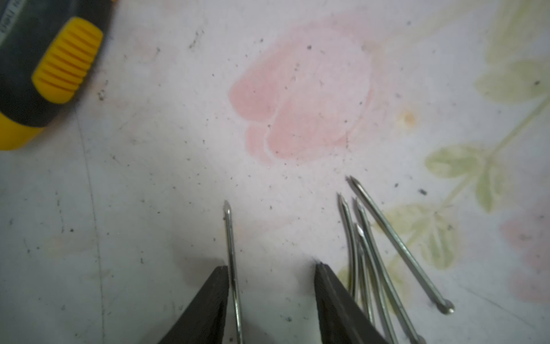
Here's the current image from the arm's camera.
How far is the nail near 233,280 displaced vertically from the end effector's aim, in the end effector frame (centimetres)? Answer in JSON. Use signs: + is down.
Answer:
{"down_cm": 0.6}
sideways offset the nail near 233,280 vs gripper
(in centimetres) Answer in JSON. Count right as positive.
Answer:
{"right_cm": -1.9}
